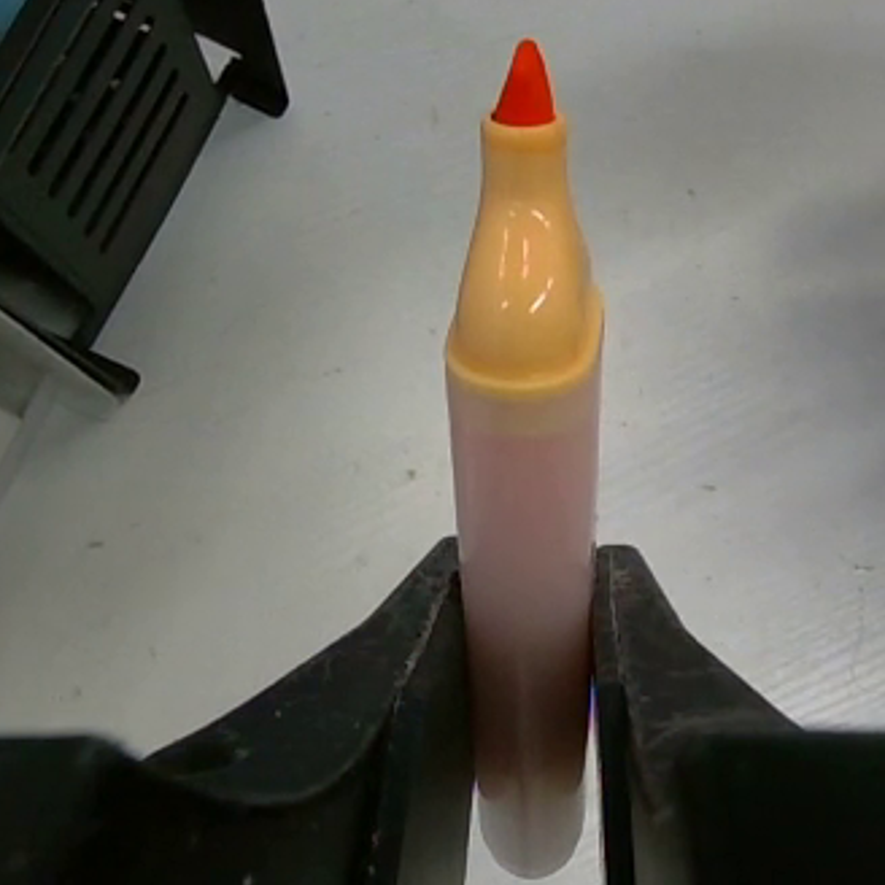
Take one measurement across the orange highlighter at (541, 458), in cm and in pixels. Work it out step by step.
Physical size ≈ 1.5 cm
Endpoints: (453, 455), (598, 461)
Size in the image = √((598 − 453)² + (461 − 455)²) = 145 px
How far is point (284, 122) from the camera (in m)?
0.342
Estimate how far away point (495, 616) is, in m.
0.114
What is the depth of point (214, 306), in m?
0.329
